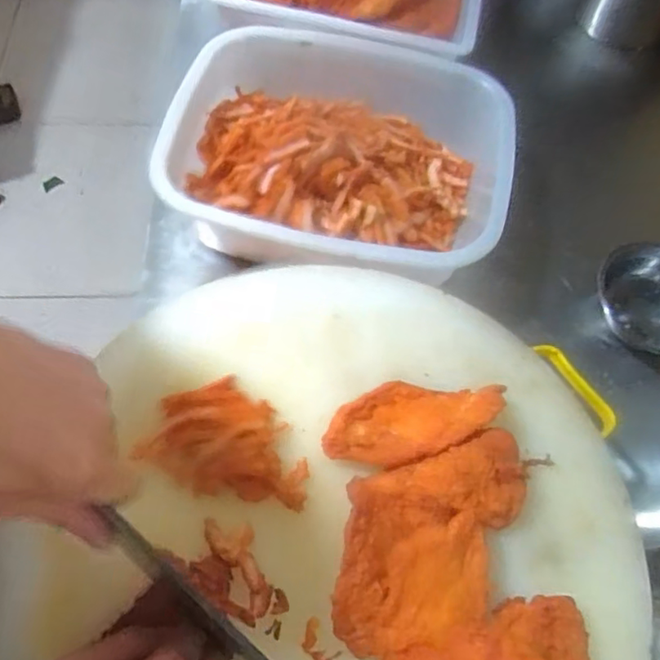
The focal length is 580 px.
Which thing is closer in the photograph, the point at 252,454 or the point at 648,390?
the point at 252,454

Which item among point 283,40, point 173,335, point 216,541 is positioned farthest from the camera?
point 283,40

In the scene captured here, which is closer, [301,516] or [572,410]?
[301,516]

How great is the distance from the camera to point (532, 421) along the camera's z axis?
1.380ft

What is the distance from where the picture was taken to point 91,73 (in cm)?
190.9

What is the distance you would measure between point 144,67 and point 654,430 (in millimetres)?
2036

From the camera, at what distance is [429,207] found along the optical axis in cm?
59.8

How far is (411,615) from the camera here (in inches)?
13.01

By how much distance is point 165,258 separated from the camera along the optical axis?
615 mm

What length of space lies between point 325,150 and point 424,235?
13.3 centimetres

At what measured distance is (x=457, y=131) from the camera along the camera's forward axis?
645 millimetres

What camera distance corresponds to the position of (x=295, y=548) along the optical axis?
1.221 feet

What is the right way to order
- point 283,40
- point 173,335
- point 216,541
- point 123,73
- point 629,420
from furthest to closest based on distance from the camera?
point 123,73 → point 283,40 → point 629,420 → point 173,335 → point 216,541

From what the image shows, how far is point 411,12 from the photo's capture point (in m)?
0.73

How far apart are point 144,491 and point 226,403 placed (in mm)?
78

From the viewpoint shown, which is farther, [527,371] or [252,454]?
[527,371]

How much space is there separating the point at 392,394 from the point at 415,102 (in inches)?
14.98

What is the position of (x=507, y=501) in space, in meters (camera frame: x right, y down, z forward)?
(0.114, 0.110, 0.368)

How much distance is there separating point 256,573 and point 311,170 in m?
0.35

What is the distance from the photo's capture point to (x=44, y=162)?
168.9 cm

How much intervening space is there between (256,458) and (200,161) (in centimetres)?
36.4

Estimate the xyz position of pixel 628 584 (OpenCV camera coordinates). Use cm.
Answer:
(19.1, 16.3, 36.8)

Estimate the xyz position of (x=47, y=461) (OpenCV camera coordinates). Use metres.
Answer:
(-0.123, 0.057, 0.250)
